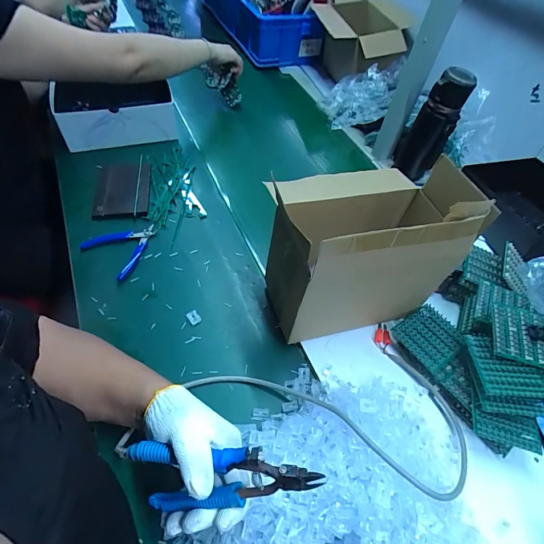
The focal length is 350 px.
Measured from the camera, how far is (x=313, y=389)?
0.485m

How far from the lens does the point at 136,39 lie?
688 mm

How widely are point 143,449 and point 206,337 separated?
20.3 cm

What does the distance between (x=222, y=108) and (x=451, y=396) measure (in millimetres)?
837

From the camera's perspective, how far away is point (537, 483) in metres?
0.441

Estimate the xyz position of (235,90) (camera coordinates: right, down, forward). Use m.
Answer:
(-0.094, -0.473, 0.899)

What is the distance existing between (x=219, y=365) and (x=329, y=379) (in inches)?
6.24

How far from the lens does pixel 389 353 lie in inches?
20.70

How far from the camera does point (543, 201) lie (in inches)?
33.30

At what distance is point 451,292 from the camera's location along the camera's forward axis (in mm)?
591

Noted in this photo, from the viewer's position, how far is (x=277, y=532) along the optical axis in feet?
1.196

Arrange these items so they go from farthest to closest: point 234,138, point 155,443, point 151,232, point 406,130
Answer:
point 234,138, point 406,130, point 151,232, point 155,443

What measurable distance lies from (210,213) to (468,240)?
449 millimetres

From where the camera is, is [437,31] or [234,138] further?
[234,138]

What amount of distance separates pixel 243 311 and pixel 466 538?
1.267ft

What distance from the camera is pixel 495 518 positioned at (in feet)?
1.342

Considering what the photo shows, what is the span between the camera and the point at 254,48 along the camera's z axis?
97.9 centimetres

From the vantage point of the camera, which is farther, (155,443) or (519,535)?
(519,535)

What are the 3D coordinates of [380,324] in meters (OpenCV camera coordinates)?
(0.176, 0.084, 0.559)

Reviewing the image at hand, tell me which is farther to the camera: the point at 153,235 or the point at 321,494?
the point at 153,235

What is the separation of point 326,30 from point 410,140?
0.380 meters

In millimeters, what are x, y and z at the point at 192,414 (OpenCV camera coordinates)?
(-81, 145, 350)

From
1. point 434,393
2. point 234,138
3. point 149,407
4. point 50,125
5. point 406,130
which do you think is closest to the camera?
point 149,407
